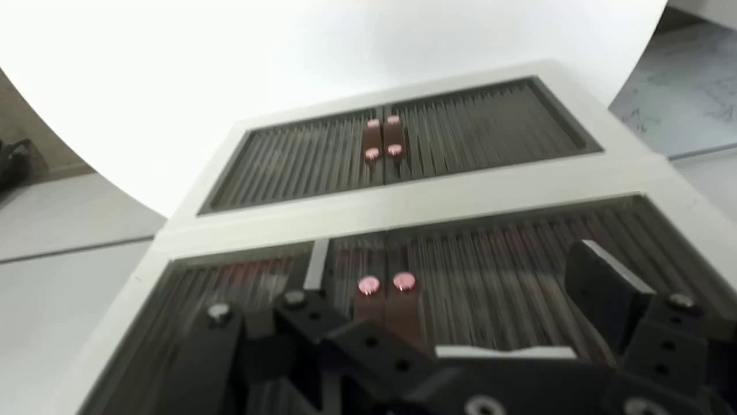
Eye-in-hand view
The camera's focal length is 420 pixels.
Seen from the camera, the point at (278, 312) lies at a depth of 112 mm.
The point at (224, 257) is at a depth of 383 mm.
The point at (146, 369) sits 301 mm from the camera.
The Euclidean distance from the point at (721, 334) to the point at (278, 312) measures 117 mm.
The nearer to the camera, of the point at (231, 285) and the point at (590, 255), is the point at (590, 255).
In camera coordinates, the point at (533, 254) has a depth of 307 mm.
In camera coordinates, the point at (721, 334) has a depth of 112 mm.
